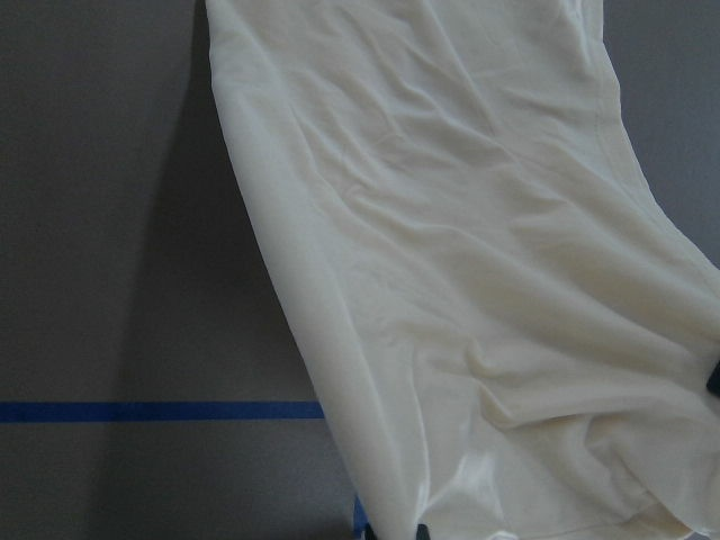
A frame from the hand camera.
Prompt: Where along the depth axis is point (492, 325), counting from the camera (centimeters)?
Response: 32.2

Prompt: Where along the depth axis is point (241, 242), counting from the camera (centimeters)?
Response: 29.3

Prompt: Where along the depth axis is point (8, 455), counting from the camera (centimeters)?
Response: 25.3

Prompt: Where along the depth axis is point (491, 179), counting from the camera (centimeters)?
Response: 35.4

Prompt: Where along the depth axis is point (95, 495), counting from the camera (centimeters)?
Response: 26.7

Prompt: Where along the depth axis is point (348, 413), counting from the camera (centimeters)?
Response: 16.7

